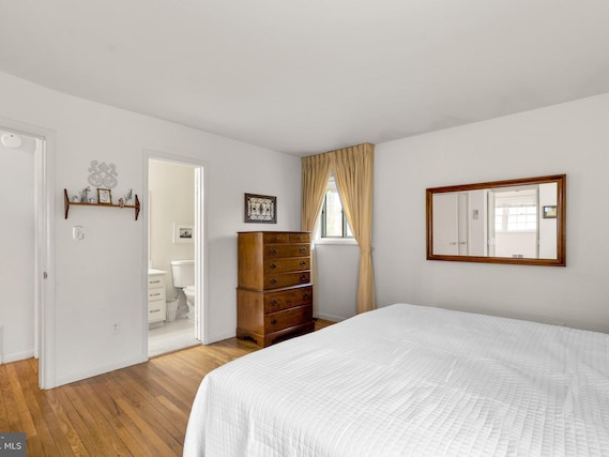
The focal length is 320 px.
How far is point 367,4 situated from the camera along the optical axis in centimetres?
161

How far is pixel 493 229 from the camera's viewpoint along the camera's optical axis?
3207 mm

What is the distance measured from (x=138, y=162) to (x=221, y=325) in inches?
79.5

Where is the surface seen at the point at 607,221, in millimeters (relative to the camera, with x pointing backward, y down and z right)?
(-2703, -61, 2501)

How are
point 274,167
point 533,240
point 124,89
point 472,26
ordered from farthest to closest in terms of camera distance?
point 274,167
point 533,240
point 124,89
point 472,26

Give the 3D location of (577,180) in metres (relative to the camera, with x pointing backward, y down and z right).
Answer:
(-2.82, -0.42, 2.36)

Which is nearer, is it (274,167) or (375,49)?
(375,49)

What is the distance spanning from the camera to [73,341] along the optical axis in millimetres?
2600

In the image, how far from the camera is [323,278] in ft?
15.2

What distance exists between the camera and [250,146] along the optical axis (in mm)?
4084

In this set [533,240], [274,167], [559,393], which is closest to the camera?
[559,393]

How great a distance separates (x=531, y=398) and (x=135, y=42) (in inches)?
104

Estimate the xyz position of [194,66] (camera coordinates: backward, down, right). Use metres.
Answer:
(-2.17, -1.12, -0.77)

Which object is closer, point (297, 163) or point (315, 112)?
point (315, 112)

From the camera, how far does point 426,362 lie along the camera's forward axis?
1.51 m

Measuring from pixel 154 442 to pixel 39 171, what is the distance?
2.51m

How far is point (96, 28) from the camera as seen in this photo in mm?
1756

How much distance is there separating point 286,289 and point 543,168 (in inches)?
111

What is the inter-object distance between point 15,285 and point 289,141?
327 centimetres

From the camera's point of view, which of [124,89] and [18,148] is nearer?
[124,89]

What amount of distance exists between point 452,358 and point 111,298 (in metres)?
2.78

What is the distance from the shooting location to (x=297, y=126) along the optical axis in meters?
3.41

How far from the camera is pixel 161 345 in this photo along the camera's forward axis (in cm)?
350
